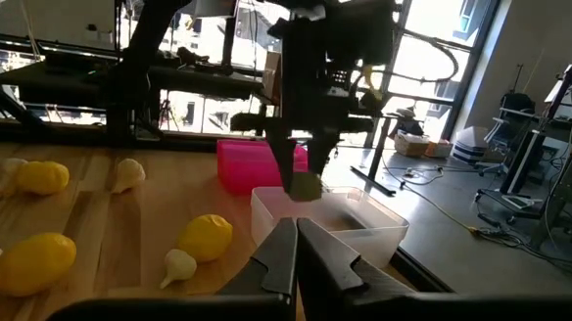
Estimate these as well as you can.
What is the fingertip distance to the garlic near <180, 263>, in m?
0.253
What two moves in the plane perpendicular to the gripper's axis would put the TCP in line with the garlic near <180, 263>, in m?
left 0.104 and down 0.144
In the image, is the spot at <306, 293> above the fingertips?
no
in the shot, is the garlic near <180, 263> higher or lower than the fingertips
lower
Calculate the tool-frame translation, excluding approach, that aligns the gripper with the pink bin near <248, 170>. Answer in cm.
left 4.9 and down 12.8
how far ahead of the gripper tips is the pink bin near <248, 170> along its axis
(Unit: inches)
16.7
